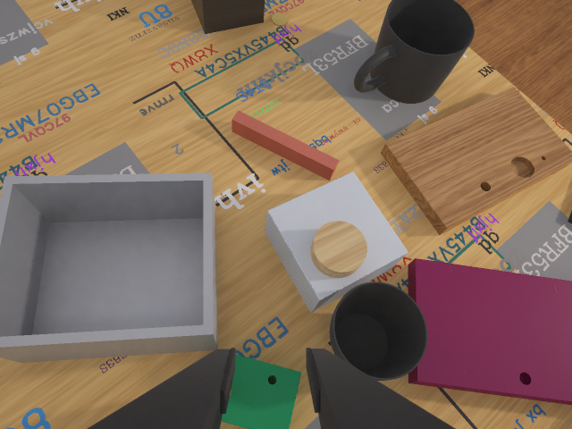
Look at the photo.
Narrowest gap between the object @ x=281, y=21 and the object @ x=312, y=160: 0.135 m
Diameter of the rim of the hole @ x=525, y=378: 0.009 m
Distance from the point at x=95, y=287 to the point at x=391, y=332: 0.230 m
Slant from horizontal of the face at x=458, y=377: 0 deg
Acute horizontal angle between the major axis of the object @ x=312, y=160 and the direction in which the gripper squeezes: 28 deg
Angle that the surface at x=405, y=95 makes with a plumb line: 5 deg
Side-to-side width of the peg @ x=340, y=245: 0.039 m
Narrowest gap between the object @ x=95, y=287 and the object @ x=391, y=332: 0.078 m
